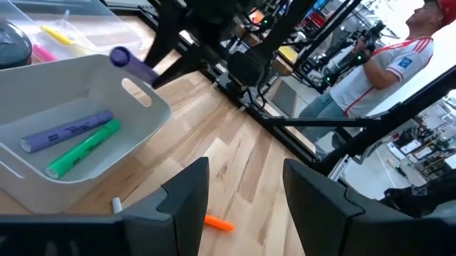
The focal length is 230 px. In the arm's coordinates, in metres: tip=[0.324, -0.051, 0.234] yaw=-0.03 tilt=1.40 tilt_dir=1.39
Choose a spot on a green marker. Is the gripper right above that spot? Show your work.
Green marker: pixel (84, 148)
Where the gripper would land: below the image
Offset right in the image: about -0.085 m
Offset up in the image: about 0.150 m
Image right, in the arm's axes = (cos(yaw), sin(yaw)) = (cos(-0.03), sin(-0.03)) = (1.000, -0.030)
Image up, in the arm's axes = (-sin(yaw), cos(yaw)) = (0.030, 1.000)
Move = offset right * image right + offset up * image up = -0.085 * (1.000, -0.030) + 0.150 * (0.030, 1.000) = (-0.081, 0.153) m
New position = tip + move = (0.324, -0.051) + (-0.081, 0.153) = (0.243, 0.102) m
Length of the move = sqrt((-0.081)^2 + 0.153^2) = 0.173 m
Lined up (within 0.02 m)? 0.173 >= 0.02, so no
